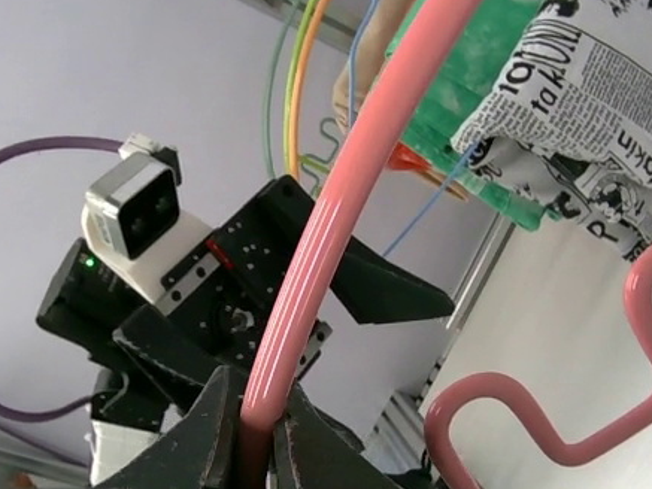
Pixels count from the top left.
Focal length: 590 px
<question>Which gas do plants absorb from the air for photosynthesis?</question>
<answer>Plants absorb carbon dioxide from the air for photosynthesis.</answer>
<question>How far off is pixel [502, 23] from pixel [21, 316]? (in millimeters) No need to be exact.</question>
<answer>698 millimeters</answer>
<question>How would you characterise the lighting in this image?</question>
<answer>The scene is evenly and adequately lit, with bright highlights on glossy surfaces.</answer>
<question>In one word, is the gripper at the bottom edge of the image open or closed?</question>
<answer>Closed</answer>
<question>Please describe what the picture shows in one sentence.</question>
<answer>A black gripper holds a pink hanger in the foreground, with another robotic gripper fitted with a camera and some green and newsprint-patterned fabric behind it.</answer>
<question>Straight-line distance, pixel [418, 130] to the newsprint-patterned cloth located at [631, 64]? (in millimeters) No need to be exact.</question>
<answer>167 millimeters</answer>
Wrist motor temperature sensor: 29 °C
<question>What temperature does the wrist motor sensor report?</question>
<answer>29 °C</answer>
